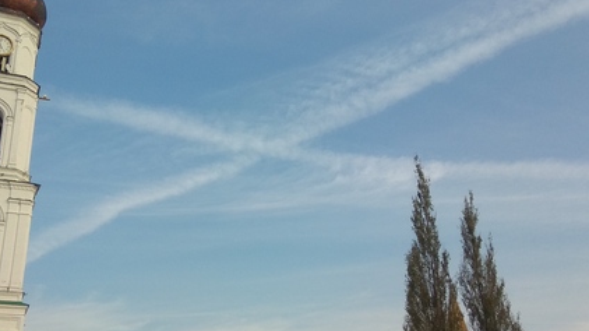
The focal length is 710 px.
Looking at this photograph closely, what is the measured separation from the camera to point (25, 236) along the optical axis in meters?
27.7

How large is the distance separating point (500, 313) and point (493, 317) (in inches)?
11.6

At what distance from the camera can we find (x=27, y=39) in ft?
103

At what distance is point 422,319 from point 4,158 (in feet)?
58.8

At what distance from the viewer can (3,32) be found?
101ft

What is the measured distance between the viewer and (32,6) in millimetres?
31504

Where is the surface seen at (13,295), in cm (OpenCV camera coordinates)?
(-1088, 502, 2681)

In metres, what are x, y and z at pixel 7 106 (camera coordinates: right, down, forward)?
(-12.14, -2.49, 29.43)

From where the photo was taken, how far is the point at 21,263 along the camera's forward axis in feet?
90.1

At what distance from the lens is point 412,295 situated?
23.4 metres

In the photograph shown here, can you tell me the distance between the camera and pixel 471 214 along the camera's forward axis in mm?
25695

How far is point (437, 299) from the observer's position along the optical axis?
23.0m

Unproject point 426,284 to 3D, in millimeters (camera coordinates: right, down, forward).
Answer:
(4310, 3895, 23534)

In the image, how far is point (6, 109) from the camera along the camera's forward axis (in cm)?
2937
